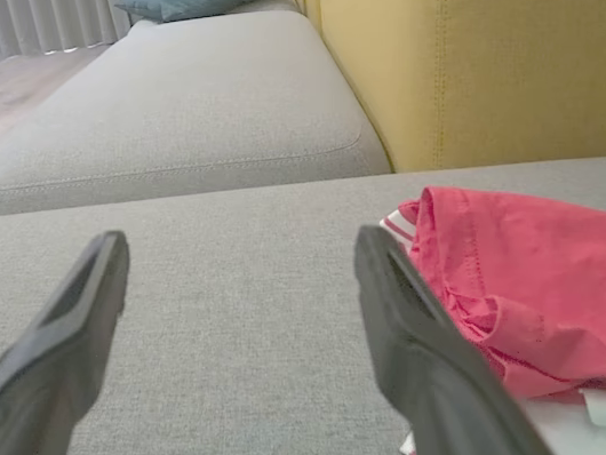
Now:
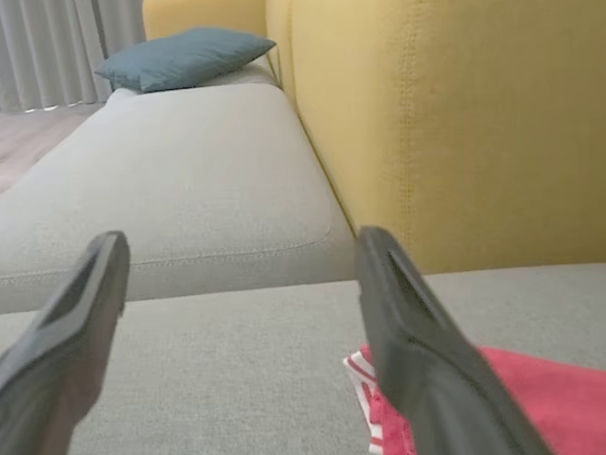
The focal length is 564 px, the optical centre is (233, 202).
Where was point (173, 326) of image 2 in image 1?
[204, 211]
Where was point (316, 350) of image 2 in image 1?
[350, 225]
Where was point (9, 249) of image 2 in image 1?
[38, 159]
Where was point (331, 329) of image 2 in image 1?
[364, 208]
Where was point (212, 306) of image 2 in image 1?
[242, 195]
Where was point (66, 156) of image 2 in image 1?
[90, 78]
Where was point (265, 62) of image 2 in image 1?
out of view
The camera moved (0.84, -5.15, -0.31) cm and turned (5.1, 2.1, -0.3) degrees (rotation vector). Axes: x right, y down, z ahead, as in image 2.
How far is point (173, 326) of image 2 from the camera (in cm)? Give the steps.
In image 1: (204, 211)
Lens distortion: small
Corrected for the turn = (204, 211) rotated by (-5.1, -2.1, 0.3) degrees = (183, 261)
Shift in y = 261 - 326 = -65 px
Pixels from centre = 261 - 202 = 59 px
Depth = (focal length * move down - pixels from centre * move ahead) / shift = (564 * (-5.15) - 59 * (-0.31)) / (-65) = (-2904.6 - (-18.29)) / (-65) = -2886.31 / (-65) = 44.4 cm
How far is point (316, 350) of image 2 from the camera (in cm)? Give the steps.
In image 1: (350, 225)
Lens distortion: small
Corrected for the turn = (350, 225) rotated by (-5.1, -2.1, 0.3) degrees = (329, 276)
Shift in y = 276 - 350 = -74 px
Pixels from centre = 276 - 202 = 74 px
Depth = (focal length * move down - pixels from centre * move ahead) / shift = (564 * (-5.15) - 74 * (-0.31)) / (-74) = (-2904.6 - (-22.94)) / (-74) = -2881.66 / (-74) = 38.9 cm
